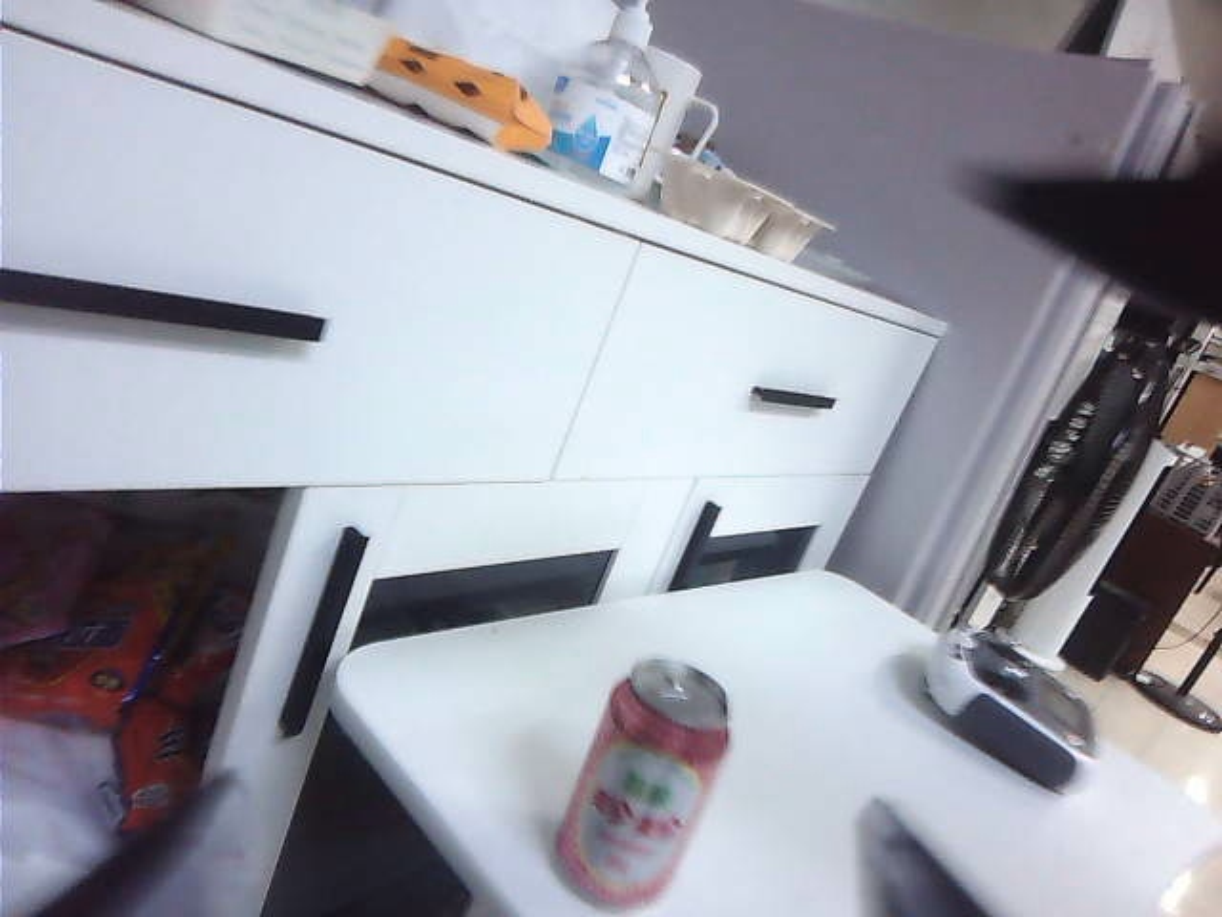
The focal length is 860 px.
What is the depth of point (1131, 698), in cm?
339.5
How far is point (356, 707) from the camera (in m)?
0.511
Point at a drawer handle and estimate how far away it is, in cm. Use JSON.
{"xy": [23, 287], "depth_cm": 33.4}
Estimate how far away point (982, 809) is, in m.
0.670
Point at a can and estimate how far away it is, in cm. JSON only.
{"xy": [659, 746], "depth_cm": 40.6}
